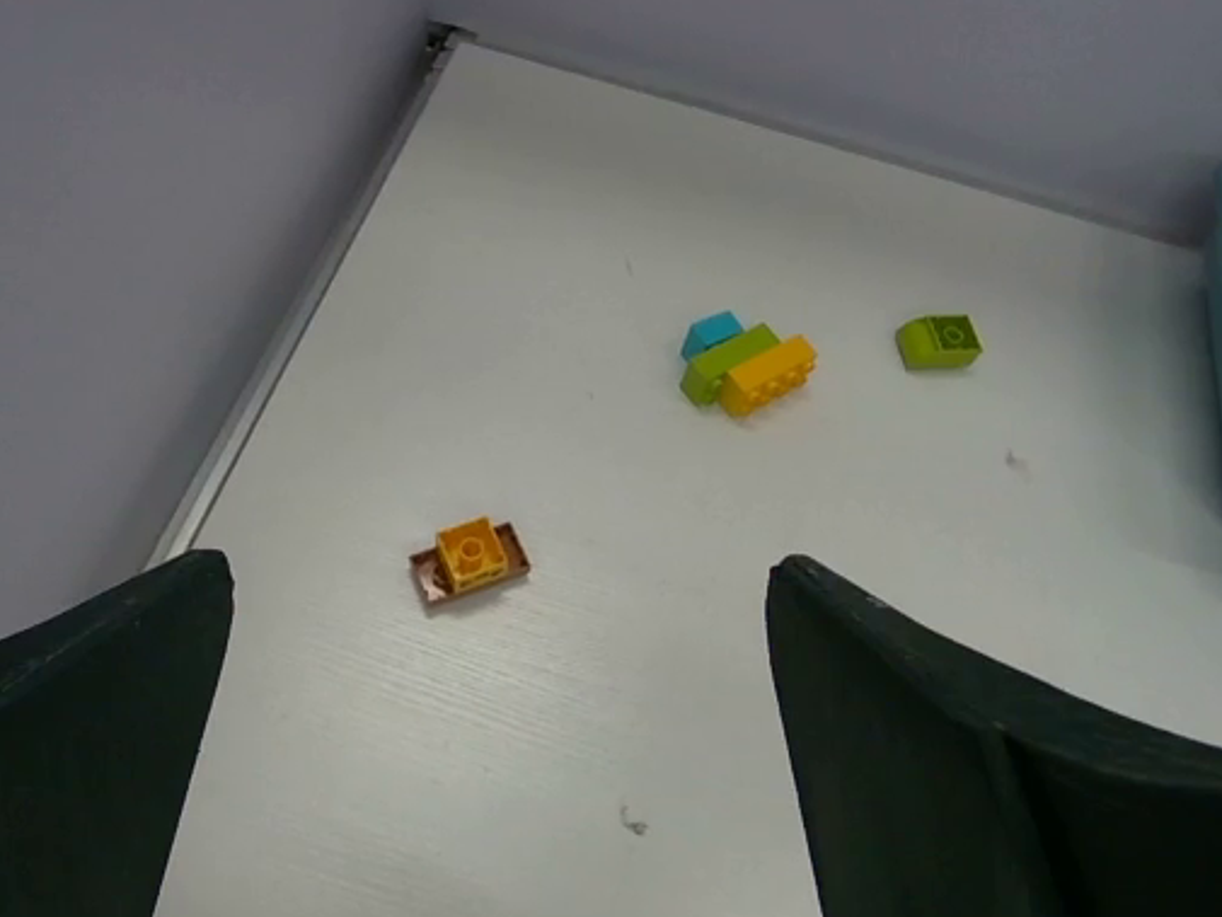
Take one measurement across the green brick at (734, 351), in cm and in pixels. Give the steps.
True size ≈ 7.1 cm
Opposite edges: (685, 394), (766, 325)
Apparent size = √((766 - 685)² + (394 - 325)²) = 106 px
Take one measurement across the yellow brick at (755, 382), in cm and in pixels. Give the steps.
True size ≈ 7.0 cm
Opposite edges: (722, 401), (814, 351)
Apparent size = √((814 - 722)² + (401 - 351)²) = 105 px
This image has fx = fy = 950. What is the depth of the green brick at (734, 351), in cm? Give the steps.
Depth = focal length · true size / apparent size = 950 · 7.1 / 106 = 63.6 cm
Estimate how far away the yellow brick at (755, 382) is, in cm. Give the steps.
Depth = focal length · true size / apparent size = 950 · 7.0 / 105 = 63.3 cm
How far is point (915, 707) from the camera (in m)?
0.09
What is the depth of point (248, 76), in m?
0.52
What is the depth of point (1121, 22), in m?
0.65
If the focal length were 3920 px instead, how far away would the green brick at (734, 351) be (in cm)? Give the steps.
Depth = focal length · true size / apparent size = 3920 · 7.1 / 106 = 262.6 cm
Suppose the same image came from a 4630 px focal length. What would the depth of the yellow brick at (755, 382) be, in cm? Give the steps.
Depth = focal length · true size / apparent size = 4630 · 7.0 / 105 = 308.7 cm
